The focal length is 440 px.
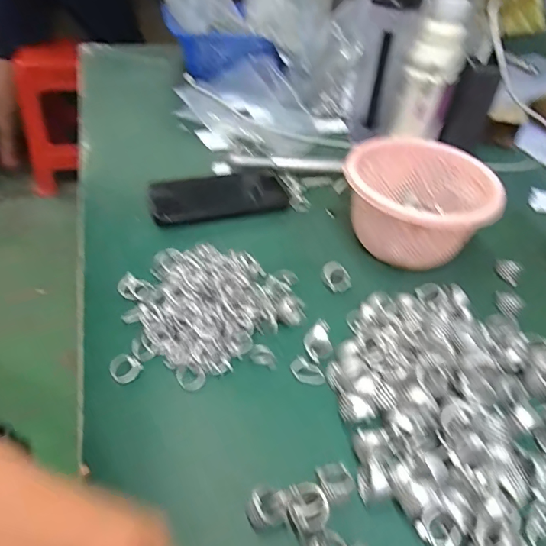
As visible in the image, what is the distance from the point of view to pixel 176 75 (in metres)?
0.803

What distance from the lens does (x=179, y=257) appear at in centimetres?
42.2

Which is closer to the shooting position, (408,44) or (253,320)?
(253,320)

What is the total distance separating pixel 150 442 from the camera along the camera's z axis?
12.63 inches

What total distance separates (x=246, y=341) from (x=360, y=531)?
157mm

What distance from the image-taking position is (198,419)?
12.97 inches

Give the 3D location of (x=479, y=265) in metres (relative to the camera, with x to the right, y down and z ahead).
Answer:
(0.228, -0.008, 0.480)

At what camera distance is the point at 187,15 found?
0.760m

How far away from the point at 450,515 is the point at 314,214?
34.4 cm

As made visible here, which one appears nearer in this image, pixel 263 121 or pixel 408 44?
pixel 408 44

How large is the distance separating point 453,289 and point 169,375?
266 mm

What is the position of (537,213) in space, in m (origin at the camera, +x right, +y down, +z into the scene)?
(0.342, -0.077, 0.565)

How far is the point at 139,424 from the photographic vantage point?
32.8 centimetres

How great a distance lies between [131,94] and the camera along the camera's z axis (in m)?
0.766

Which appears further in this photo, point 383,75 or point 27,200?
point 27,200

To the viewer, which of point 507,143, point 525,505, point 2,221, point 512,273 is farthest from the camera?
point 2,221

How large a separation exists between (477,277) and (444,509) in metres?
0.277

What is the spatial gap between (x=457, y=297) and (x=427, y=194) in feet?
0.510

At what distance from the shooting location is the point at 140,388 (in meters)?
0.342

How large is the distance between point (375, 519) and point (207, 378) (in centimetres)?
15.3

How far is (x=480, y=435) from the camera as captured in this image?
11.67 inches

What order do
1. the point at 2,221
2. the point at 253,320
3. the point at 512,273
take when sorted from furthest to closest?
the point at 2,221, the point at 512,273, the point at 253,320

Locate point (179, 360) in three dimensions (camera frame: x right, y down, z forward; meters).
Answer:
(-0.074, 0.070, 0.346)
